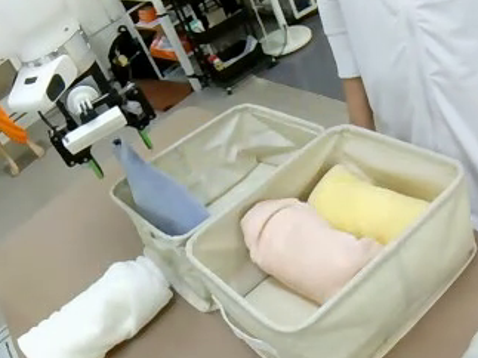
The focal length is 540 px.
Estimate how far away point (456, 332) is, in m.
0.557
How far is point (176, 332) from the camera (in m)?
0.731
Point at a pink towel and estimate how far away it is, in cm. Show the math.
Pixel: (292, 243)
Edge pixels: (284, 284), (320, 217)
Span in the image = sqrt((320 - 284)^2 + (284 - 217)^2) = 76 px
Physical span ≈ 9.2 cm
Distance = focal length * physical span / span in the image = 540 * 9.2 / 76 = 65.4 cm
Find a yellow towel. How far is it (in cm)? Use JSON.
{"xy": [361, 209], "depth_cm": 63.8}
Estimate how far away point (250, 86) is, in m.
3.188
